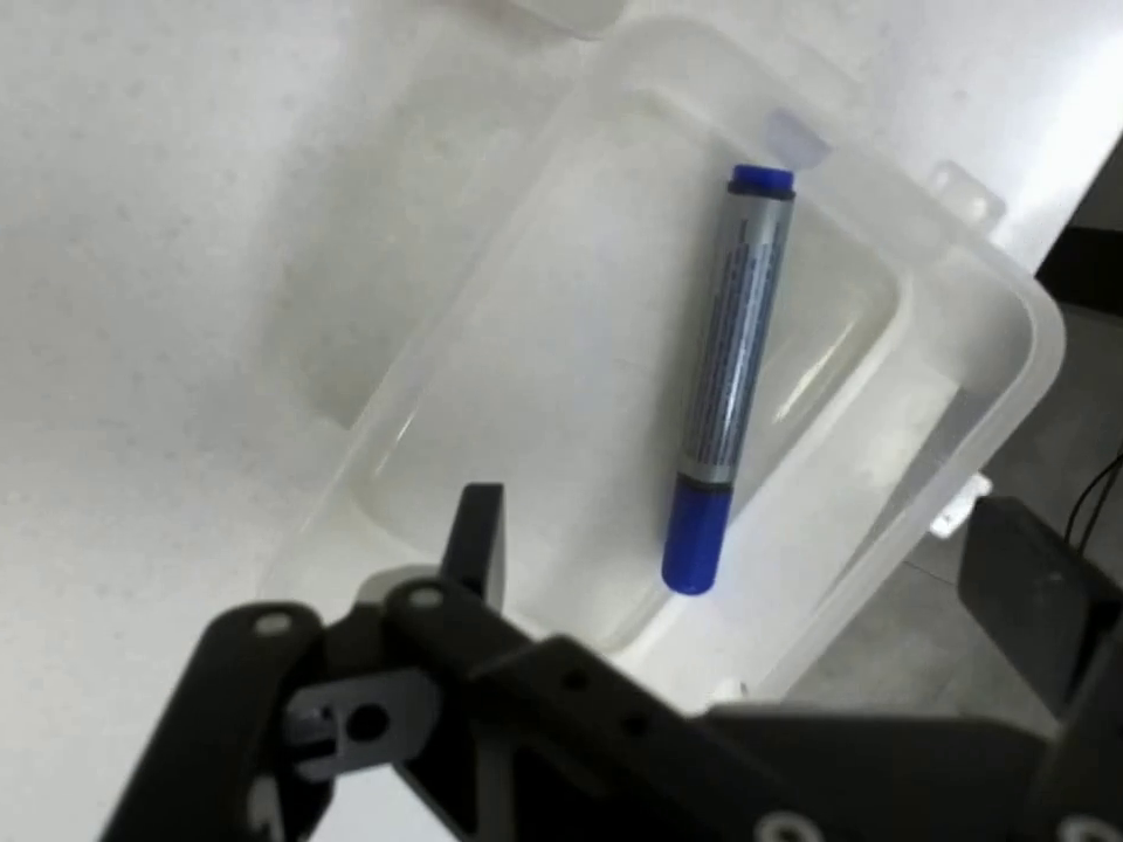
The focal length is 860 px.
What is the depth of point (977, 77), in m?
0.242
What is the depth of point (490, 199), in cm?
25.0
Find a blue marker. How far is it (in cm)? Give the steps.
Location: (725, 375)
Opposite edges: (681, 593), (766, 167)
Size in the image = sqrt((766 - 681)^2 + (593 - 167)^2) = 434 px
Actual size ≈ 12.9 cm
Depth = focal length * actual size / size in the image = 860 * 12.9 / 434 = 25.6 cm
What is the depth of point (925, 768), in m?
0.088
